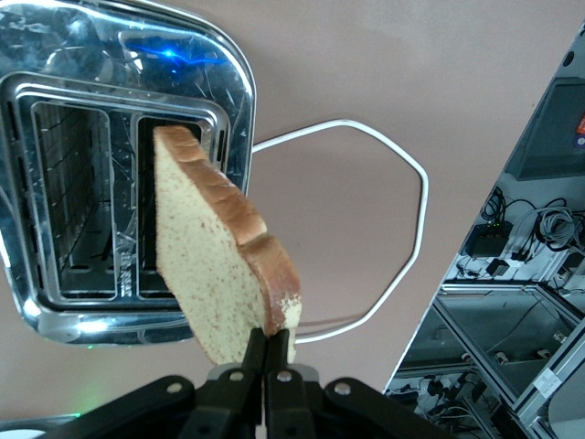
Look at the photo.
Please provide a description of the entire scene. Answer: A shiny metal toaster with two slots rests on a plain beige surface, and a black gripper holds a slice of bread at the right-hand slot. A white cord curves across the surface beside the toaster. Beyond the edge of the surface, tangled cables and a metal frame are visible.
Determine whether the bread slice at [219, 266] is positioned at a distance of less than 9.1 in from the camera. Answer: Yes
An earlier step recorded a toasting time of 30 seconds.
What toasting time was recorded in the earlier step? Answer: 30 seconds
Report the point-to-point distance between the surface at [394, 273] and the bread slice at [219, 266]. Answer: About 18.1 in
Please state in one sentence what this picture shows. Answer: A black gripper holds a slice of bread over one slot of a shiny metal toaster.
